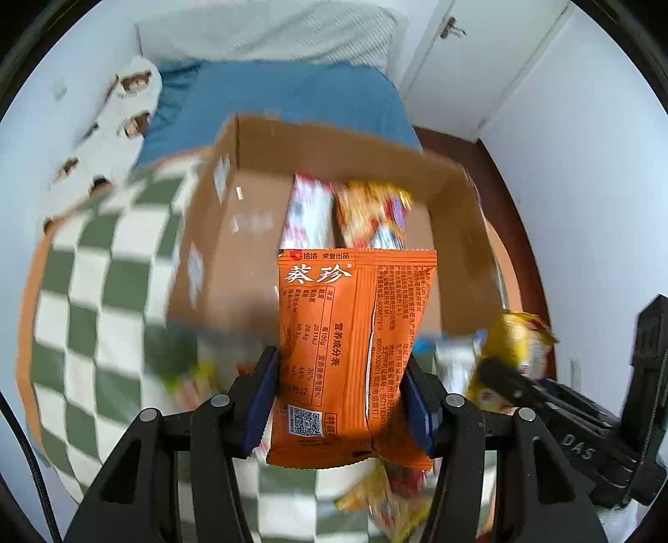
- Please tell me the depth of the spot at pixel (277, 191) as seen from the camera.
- 13 inches
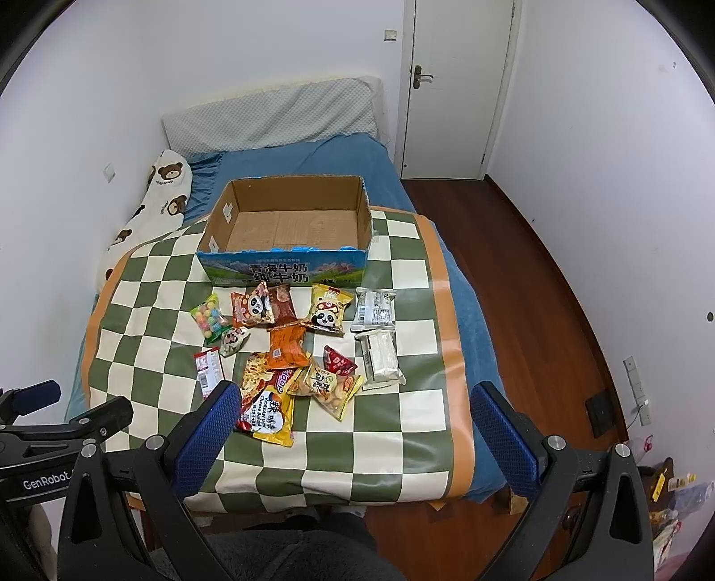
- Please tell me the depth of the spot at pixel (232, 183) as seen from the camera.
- 25 inches
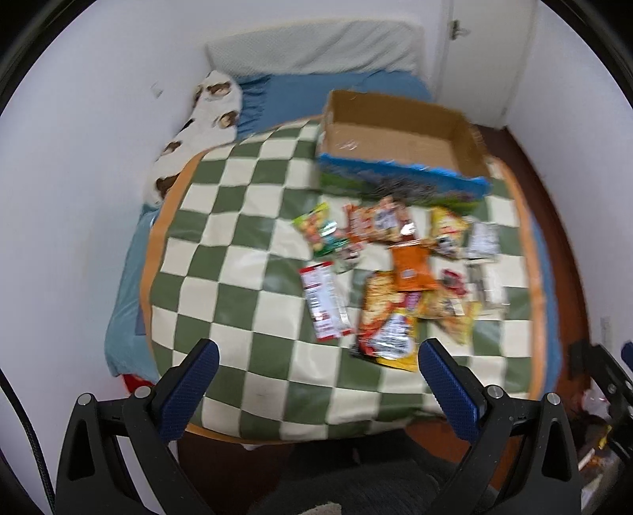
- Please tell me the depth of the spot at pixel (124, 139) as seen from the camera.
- 26 inches
